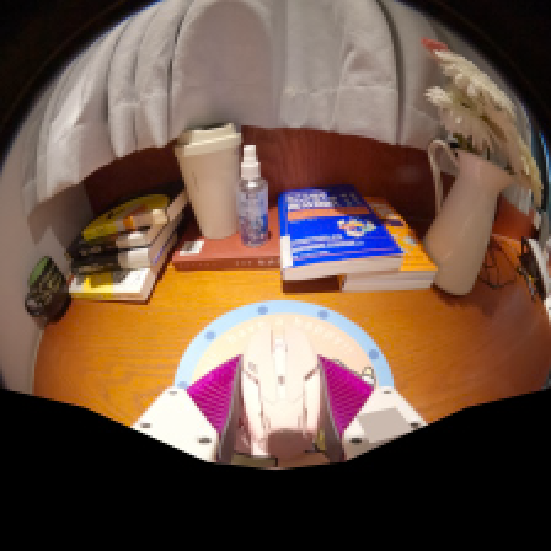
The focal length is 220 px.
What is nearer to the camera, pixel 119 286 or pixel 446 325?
pixel 446 325

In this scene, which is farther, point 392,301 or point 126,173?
point 126,173

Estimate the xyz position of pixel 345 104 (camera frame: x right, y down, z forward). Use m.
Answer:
(0.078, -0.192, 0.174)

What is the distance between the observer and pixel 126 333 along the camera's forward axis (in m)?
0.221

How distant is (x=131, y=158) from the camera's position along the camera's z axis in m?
0.299

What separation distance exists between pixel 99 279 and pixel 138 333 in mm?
135

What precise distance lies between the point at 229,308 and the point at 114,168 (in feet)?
1.265

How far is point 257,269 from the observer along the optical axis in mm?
298

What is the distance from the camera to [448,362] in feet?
0.579

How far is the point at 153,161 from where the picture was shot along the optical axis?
0.315 metres

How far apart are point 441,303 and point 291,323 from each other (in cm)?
22.4

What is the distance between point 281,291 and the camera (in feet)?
0.884

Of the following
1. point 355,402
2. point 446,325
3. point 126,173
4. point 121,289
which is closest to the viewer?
point 355,402

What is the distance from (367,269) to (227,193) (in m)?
0.200

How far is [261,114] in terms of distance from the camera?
0.777 feet

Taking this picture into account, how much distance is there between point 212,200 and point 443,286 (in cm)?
35.5

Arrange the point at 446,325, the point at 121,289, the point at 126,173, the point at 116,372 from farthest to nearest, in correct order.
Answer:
the point at 126,173, the point at 121,289, the point at 446,325, the point at 116,372

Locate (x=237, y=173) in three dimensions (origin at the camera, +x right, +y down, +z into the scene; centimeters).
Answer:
(-5.0, -13.1, 25.3)

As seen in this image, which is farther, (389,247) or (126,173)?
(126,173)

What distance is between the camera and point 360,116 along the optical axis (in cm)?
17.2

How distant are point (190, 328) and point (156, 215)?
15.7cm

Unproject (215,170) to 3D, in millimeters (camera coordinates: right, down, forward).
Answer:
(-74, -127, 234)

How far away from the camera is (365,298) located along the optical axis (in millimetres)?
257
